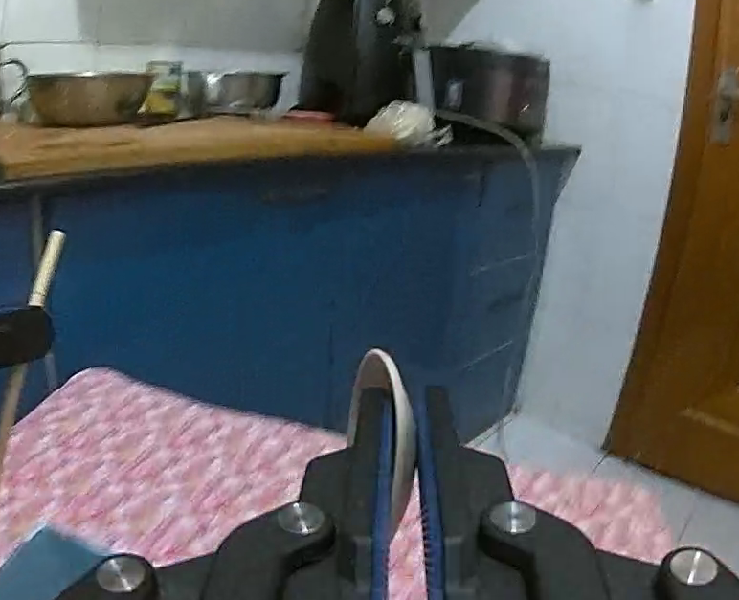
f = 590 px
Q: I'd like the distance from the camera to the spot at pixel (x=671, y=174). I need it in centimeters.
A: 125.7 centimeters.
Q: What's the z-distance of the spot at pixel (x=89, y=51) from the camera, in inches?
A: 37.9 inches.
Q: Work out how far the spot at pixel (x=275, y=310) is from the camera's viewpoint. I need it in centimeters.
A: 86.5 centimeters.
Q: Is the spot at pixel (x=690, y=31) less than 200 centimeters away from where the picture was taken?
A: Yes.
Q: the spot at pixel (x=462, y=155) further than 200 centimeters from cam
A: No.
